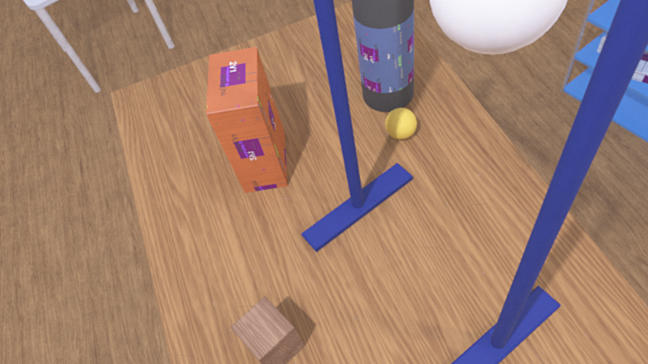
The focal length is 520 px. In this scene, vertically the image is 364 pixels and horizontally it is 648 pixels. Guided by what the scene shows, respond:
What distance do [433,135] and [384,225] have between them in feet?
0.51

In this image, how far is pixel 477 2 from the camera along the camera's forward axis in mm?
233

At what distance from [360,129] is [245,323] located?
1.090ft

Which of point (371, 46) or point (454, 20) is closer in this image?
point (454, 20)

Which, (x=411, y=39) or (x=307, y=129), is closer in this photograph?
(x=411, y=39)

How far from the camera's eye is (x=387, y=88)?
0.72m

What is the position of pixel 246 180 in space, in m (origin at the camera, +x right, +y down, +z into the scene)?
(-0.102, -0.002, 0.686)

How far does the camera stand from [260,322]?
0.53 m

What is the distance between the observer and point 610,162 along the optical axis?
173.0cm

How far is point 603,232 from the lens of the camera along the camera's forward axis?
5.232ft

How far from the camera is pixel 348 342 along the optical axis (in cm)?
57.4

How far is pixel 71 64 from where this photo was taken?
243.9 cm

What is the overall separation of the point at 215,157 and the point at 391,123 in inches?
10.11

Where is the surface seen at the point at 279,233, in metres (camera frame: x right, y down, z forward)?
(-0.057, 0.066, 0.667)

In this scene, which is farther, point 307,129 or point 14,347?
point 14,347

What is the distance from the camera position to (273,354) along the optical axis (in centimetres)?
52.9

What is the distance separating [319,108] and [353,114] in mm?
54
